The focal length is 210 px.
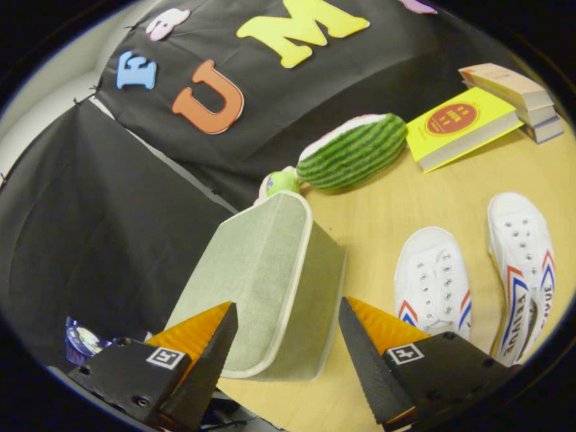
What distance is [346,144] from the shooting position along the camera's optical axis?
402mm

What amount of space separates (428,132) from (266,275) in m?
0.468

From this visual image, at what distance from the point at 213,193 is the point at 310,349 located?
98.9 cm

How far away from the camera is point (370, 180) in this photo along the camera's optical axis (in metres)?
0.493

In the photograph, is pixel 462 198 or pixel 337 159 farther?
pixel 337 159

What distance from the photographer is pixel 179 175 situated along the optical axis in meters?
0.957

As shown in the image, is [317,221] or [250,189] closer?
[317,221]

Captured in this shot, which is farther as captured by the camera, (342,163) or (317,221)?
(317,221)

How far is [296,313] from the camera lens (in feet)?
0.733

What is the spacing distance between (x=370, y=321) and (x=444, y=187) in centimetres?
34.6

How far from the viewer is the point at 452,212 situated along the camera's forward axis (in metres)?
0.262

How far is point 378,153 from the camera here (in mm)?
398

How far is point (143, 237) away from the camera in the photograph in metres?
0.787

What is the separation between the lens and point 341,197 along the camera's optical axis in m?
0.528

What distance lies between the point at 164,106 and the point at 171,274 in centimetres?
90.1

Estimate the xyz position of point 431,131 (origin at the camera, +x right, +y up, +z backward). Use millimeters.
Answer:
(322, 218, -341)

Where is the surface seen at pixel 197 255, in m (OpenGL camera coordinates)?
(-0.439, -0.218, -0.920)

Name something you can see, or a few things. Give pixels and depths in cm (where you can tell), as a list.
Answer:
- watermelon-shaped plush [352,151]: 40.4 cm
- grey-green fabric storage box [267,282]
- small green toy [280,182]: 55.0 cm
- wooden table [402,198]: 37.2 cm
- yellow book [460,126]
